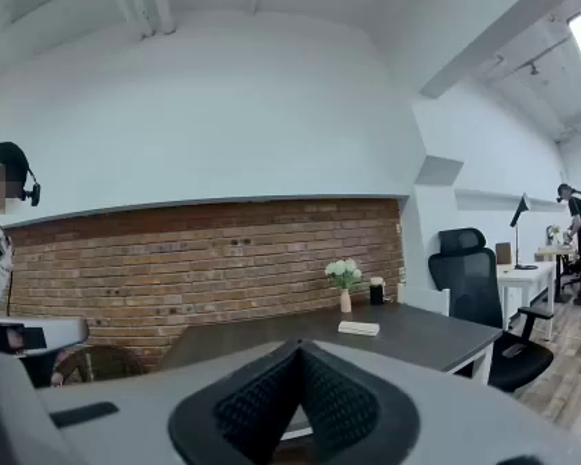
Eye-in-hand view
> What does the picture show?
It shows an office-like room with a brick wall, tables, a black chair and a gripper in the foreground.
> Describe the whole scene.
A dark-topped table stands in front of a brick wall with a tall white wall above it, holding a vase of pale flowers and a few small items. A black office chair is beside it on the right, with a white desk and a black lamp further back. Dark gripper jaws are in the foreground, and people are partly visible at the left and right edges.
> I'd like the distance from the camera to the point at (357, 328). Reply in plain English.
The depth is 30.3 inches.
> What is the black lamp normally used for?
It is used to light up a desk or work area.
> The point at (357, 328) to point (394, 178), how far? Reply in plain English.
Around 38.0 inches, point to point.
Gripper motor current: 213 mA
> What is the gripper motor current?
213 mA
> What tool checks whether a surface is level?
A spirit level
